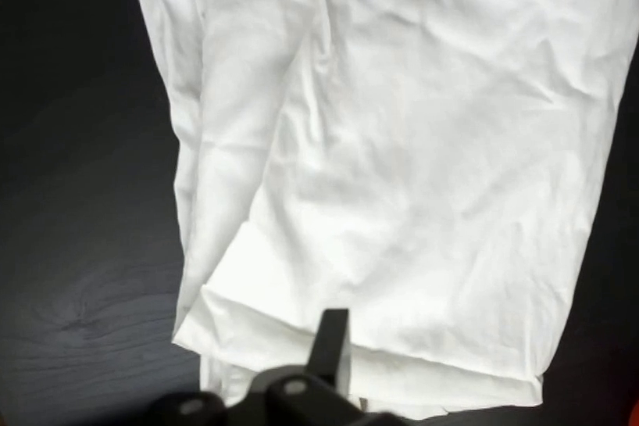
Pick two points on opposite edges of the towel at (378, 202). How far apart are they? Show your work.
Real size: about 24.6 cm
Edge pixels: (177, 202), (597, 202)
Size in pixels = 597 - 177 = 420 px
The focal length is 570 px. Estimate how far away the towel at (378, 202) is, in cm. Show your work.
Depth = focal length * real size / size in pixels = 570 * 24.6 / 420 = 33.4 cm
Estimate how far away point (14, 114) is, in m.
0.30
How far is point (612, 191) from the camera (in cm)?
36.7
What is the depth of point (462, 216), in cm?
32.9
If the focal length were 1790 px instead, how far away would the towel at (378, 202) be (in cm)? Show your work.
Depth = focal length * real size / size in pixels = 1790 * 24.6 / 420 = 104.8 cm
